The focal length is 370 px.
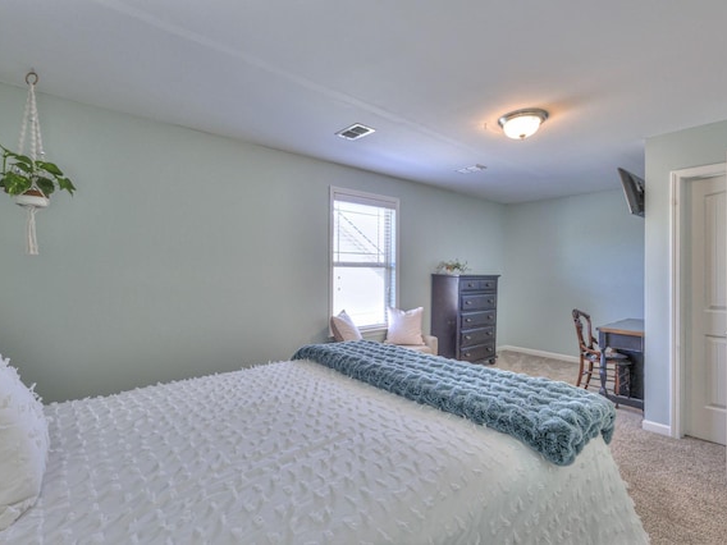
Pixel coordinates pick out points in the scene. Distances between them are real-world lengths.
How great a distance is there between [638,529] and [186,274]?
3191 mm

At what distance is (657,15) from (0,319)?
3.97 m

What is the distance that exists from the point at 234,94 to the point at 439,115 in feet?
4.75

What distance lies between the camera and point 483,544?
1005 mm

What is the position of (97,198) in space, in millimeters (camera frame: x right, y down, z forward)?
(-1885, -523, 2661)

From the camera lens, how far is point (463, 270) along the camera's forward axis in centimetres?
523

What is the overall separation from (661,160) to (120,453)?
404cm

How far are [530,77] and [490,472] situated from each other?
7.07ft

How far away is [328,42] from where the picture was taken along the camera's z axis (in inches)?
75.1

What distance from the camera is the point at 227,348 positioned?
3.23 meters

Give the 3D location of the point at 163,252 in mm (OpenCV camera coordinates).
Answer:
(-1572, -156, 2926)

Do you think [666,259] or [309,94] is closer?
[309,94]

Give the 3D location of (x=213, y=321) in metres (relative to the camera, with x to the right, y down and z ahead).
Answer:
(-1.28, 0.42, 3.16)

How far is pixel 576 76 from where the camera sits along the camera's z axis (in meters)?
2.13

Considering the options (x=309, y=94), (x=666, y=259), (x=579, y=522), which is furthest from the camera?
(x=666, y=259)

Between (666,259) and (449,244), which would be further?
(449,244)

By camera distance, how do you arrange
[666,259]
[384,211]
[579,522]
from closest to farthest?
[579,522], [666,259], [384,211]

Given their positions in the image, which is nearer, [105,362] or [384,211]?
[105,362]

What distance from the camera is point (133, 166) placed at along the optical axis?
110 inches

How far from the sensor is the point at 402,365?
6.55 ft

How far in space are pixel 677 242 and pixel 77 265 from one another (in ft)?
14.9

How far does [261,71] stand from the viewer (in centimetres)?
218

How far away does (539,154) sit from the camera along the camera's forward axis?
3560mm
